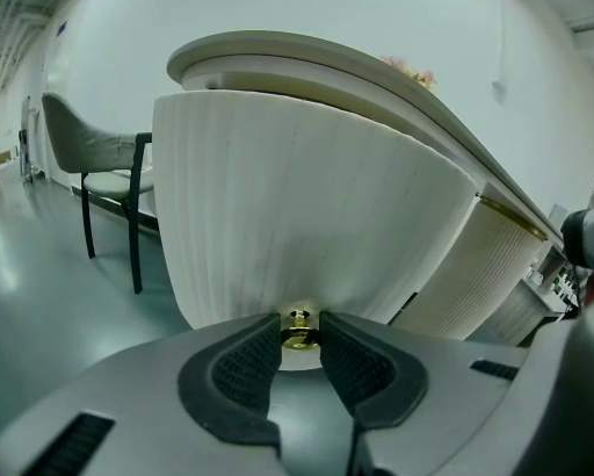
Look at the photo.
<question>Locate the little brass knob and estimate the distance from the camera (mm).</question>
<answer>x=298, y=327, 99 mm</answer>
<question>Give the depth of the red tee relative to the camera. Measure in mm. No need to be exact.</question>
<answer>No red tee visible.</answer>
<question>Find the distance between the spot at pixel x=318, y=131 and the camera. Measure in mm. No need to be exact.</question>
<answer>66 mm.</answer>
